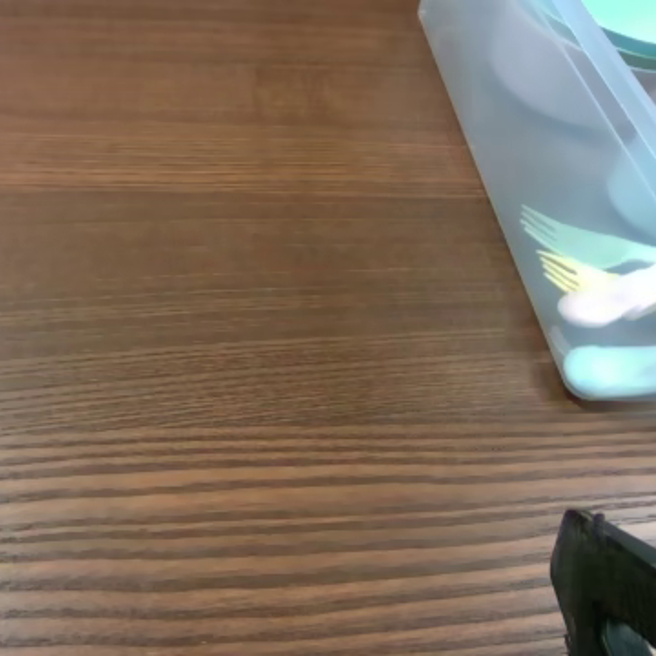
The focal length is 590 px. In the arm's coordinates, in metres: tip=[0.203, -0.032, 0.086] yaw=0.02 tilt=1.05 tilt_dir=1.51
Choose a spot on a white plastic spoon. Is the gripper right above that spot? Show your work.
White plastic spoon: pixel (593, 307)
Spot straight below the gripper: (220, 623)
Gap right in the picture: about 0.134 m
Gap up in the picture: about 0.107 m
Picture right, in the arm's axes = (cos(yaw), sin(yaw)) = (cos(0.02), sin(0.02)) = (1.000, 0.020)
Picture up, in the arm's axes = (-sin(yaw), cos(yaw)) = (-0.020, 1.000)
Move = gap right * picture right + gap up * picture up = 0.134 * (1.000, 0.020) + 0.107 * (-0.020, 1.000) = (0.132, 0.110) m
New position = tip + move = (0.203, -0.032) + (0.132, 0.110) = (0.335, 0.078) m
Distance to move = sqrt(0.132^2 + 0.110^2) = 0.172 m
Lined up (within 0.02 m)? 0.172 >= 0.02, so no
